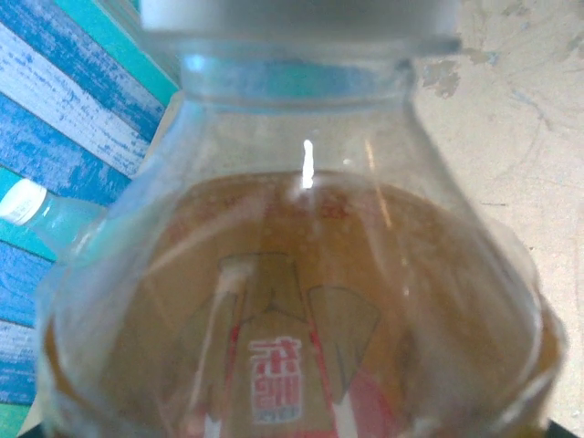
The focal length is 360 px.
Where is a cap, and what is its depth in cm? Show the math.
Position in the image: (23, 200)
Edge pixels: (11, 222), (31, 182)
Apparent size = √((31 − 11)² + (222 − 182)²) = 45 px
True size ≈ 3.8 cm
Depth = focal length × true size / apparent size = 360 × 3.8 / 45 = 30.4 cm
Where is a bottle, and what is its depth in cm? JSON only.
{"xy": [59, 219], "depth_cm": 32.3}
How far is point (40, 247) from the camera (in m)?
0.525
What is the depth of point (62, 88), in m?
0.580
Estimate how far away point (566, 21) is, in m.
0.354
